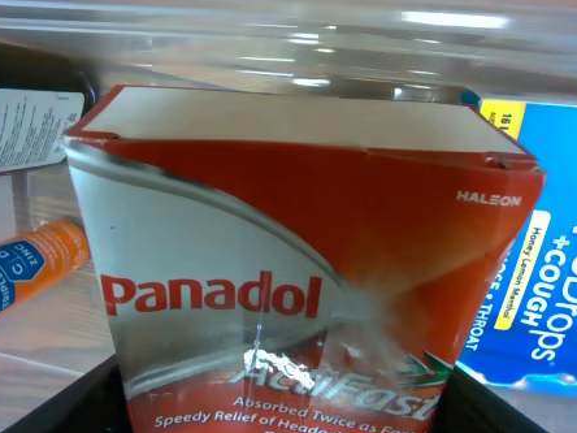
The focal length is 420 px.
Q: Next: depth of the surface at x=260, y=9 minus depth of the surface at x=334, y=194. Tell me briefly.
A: The difference in camera distance, the surface at x=260, y=9 minus the surface at x=334, y=194, is 11.7 centimeters.
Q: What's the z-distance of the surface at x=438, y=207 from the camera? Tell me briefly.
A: The estimated depth of the surface at x=438, y=207 from the camera is 6.2 centimeters.
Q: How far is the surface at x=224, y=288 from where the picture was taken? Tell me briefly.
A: The camera is separated from the surface at x=224, y=288 by 6.8 centimeters.
